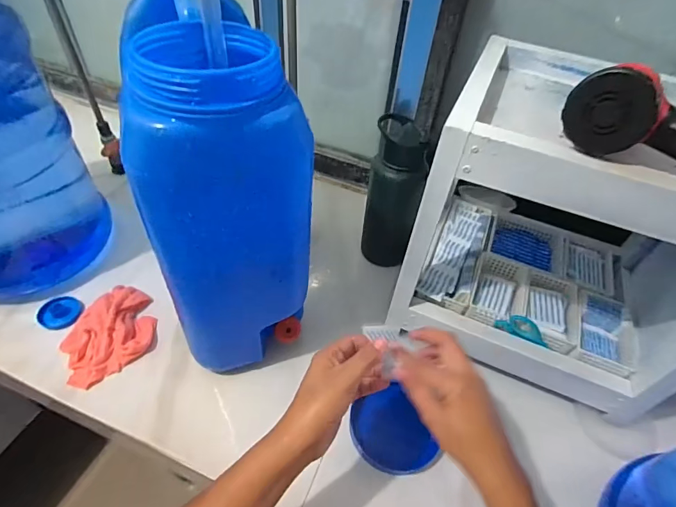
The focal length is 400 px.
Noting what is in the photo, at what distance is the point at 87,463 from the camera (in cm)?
116.2

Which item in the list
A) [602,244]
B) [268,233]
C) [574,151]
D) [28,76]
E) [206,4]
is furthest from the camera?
[602,244]

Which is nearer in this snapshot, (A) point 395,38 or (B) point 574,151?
(B) point 574,151

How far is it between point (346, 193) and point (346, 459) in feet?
1.666

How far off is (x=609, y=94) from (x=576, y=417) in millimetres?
444

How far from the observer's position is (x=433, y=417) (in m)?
0.357

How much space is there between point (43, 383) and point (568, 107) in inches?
27.69

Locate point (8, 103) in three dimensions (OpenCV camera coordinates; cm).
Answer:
(-43.4, -19.7, 53.8)

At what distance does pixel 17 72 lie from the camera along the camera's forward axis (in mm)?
522

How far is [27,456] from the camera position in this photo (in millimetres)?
968

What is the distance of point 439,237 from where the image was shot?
2.202 feet

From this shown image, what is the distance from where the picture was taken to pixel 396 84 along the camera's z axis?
2.349 ft

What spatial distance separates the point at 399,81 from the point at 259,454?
629mm

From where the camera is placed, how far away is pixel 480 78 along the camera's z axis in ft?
1.506

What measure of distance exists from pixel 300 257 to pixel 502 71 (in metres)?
0.395

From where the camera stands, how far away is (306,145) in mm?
374

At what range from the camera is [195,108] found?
0.997 ft

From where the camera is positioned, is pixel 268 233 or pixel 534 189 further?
pixel 268 233

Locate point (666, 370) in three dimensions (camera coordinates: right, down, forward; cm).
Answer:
(38.6, 13.7, 46.7)

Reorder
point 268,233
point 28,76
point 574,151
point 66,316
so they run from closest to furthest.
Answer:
1. point 574,151
2. point 268,233
3. point 28,76
4. point 66,316

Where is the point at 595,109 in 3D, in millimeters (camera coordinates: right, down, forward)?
(222, -123, 345)

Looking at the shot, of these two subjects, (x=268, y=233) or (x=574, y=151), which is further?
(x=268, y=233)

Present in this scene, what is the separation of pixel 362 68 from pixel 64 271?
60.1 cm
